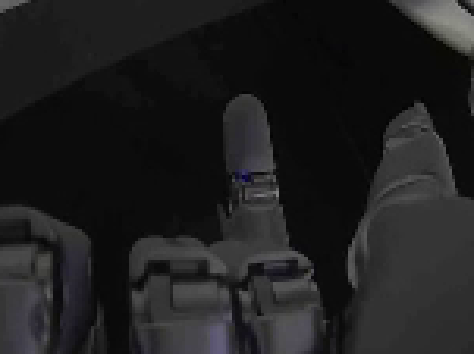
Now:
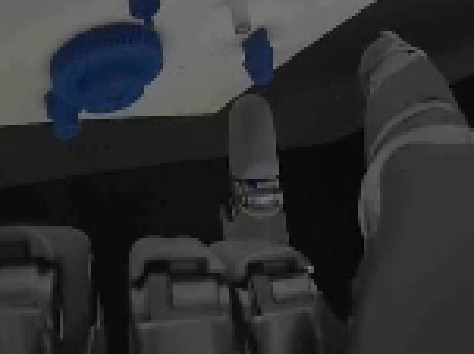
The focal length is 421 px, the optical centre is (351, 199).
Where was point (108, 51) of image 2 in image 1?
out of view
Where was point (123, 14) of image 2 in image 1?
out of view
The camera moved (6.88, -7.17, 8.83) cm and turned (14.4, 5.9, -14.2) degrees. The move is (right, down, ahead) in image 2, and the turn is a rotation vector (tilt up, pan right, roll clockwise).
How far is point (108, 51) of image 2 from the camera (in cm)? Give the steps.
Same point in image 1: out of view, so can't triangulate
Depth by eye ≈ 17.9 cm
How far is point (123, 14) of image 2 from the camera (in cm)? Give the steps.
Same point in image 1: out of view, so can't triangulate
Depth by eye ≈ 17.8 cm
